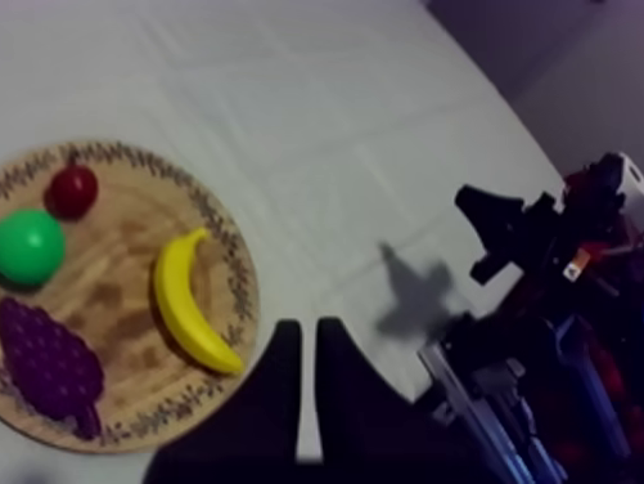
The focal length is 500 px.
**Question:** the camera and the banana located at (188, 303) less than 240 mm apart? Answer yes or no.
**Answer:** No.

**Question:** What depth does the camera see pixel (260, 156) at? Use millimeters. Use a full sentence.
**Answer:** Pixel (260, 156) lies at roughly 663 mm from the camera.

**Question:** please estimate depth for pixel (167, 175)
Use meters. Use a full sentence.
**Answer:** The range from the camera to pixel (167, 175) is 0.541 m.

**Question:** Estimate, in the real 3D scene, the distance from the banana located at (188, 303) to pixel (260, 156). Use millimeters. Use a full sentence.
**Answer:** distance from the banana located at (188, 303) to pixel (260, 156) is roughly 277 mm

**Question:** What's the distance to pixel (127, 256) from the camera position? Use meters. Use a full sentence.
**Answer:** Pixel (127, 256) lies at roughly 0.480 m from the camera.

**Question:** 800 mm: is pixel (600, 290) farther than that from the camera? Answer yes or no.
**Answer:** No.

